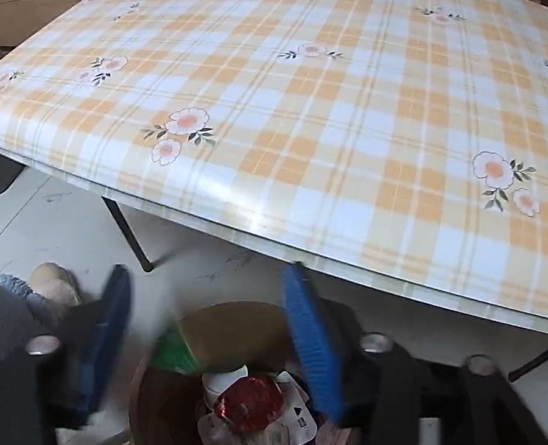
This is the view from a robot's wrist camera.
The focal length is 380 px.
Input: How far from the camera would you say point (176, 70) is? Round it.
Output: 38 cm
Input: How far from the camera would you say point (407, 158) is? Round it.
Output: 28 cm
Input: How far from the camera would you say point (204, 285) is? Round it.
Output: 77 cm
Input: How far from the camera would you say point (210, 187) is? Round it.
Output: 28 cm
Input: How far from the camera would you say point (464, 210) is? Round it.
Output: 25 cm
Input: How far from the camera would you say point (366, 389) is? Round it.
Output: 8 cm
